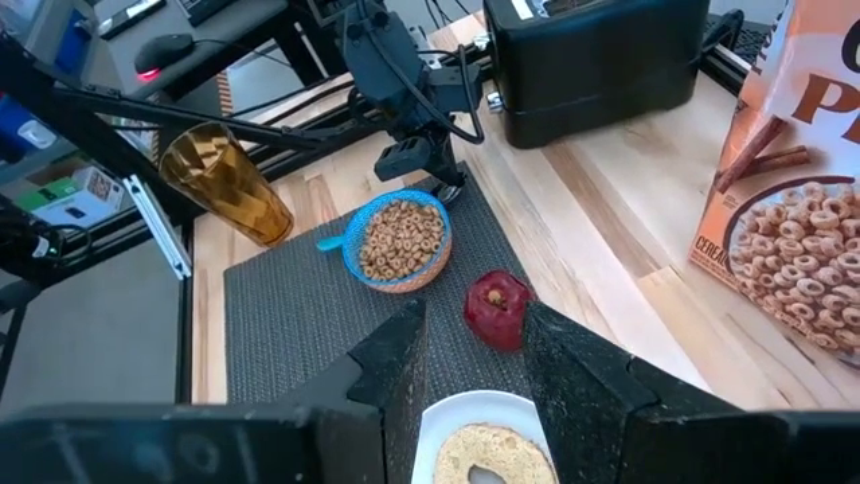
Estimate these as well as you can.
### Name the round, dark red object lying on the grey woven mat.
An apple

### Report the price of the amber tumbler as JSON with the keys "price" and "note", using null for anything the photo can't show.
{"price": null, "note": "The price can't be told from the photo."}

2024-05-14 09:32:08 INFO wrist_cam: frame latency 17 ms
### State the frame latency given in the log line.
17 ms

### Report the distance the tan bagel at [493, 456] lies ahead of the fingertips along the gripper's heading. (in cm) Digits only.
18.7

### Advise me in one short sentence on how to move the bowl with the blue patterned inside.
Keep it level and lift it gently so the cereal doesn't spill.

